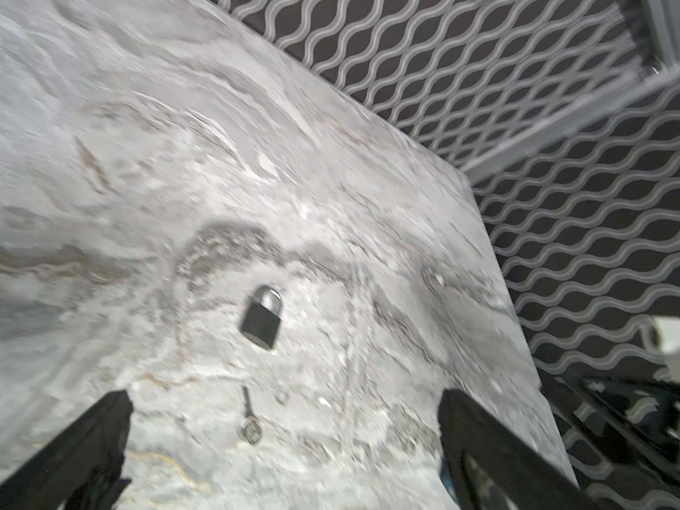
The straight-line distance between the point at column 71, row 466 and the black padlock at column 261, row 316 is 8.9 inches.
The key at column 250, row 419 sits 10.3 inches from the camera.
The vector from the point at column 196, row 221 to the key at column 250, row 419 has a length of 6.5 inches.
